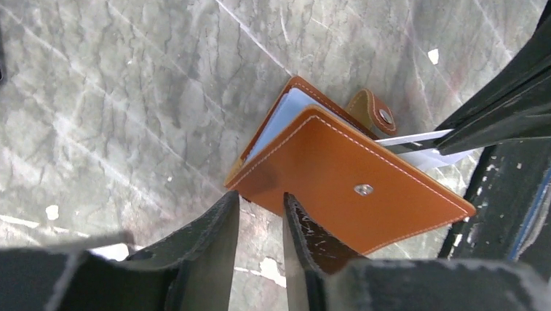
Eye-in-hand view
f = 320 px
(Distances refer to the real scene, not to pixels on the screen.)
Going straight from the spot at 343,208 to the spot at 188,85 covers 10.5 centimeters.
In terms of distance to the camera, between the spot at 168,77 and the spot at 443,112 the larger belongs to the spot at 443,112.
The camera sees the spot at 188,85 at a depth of 16.9 centimeters.
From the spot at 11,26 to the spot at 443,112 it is 25.1 centimeters.
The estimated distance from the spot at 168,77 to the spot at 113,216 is 8.1 centimeters.
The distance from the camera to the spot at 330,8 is 18.3 centimeters.
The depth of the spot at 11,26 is 14.3 centimeters.
